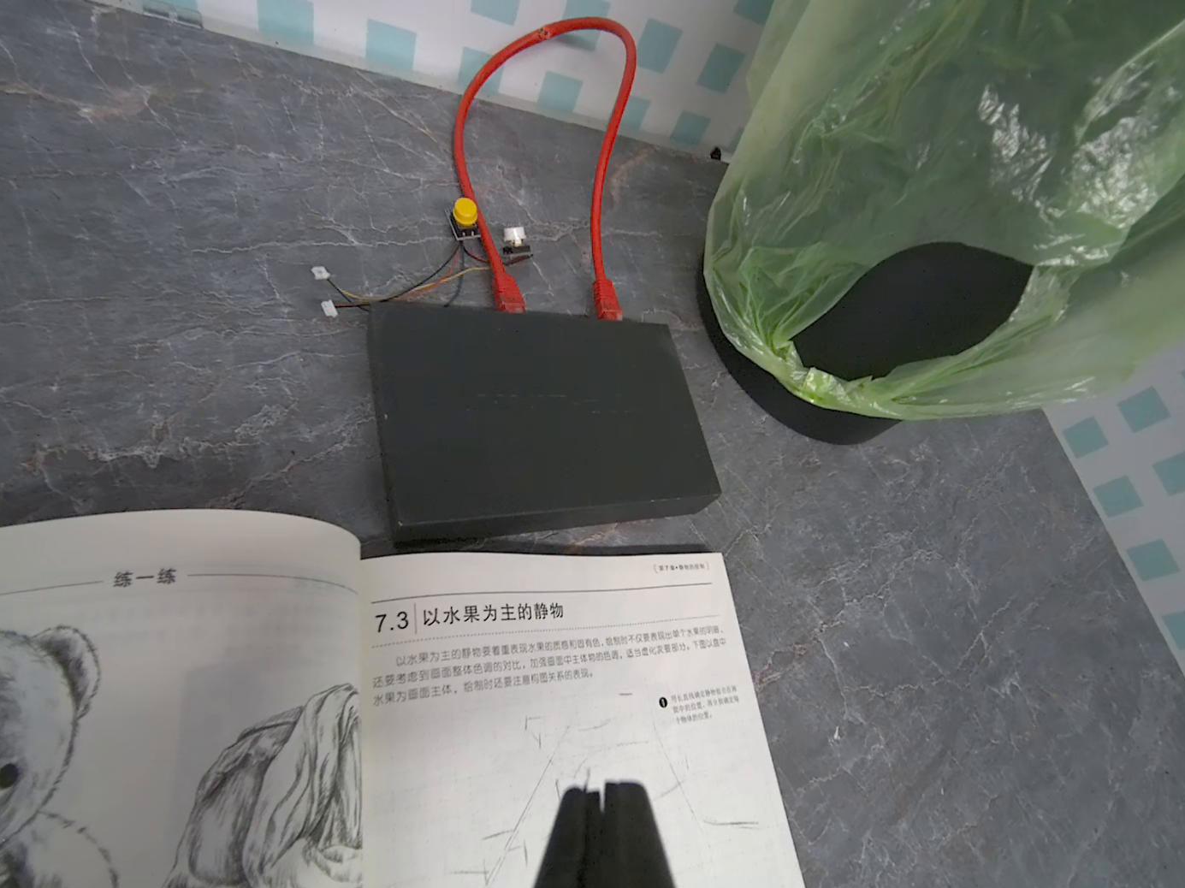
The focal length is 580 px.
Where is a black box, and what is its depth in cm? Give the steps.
Location: (539, 429)
Edge pixels: (533, 313), (555, 529)
Size in the image = sqrt((555 - 533)^2 + (529 - 313)^2) = 217 px
Real size: about 10.5 cm
Depth = focal length * real size / size in the image = 580 * 10.5 / 217 = 28.1 cm
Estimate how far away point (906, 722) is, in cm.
32.0
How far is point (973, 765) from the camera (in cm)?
32.7
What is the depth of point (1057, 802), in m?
0.34
